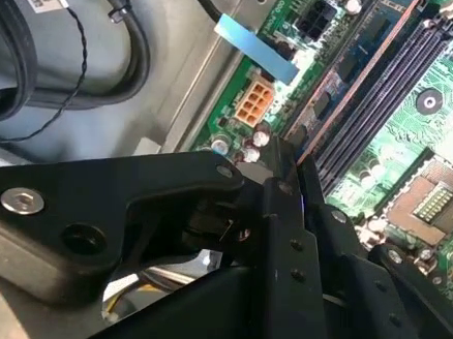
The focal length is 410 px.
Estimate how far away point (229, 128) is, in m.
0.18
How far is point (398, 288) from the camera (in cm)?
10.5
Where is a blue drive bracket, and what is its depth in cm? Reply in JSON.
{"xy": [244, 39], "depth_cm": 15.3}
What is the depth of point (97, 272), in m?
0.07
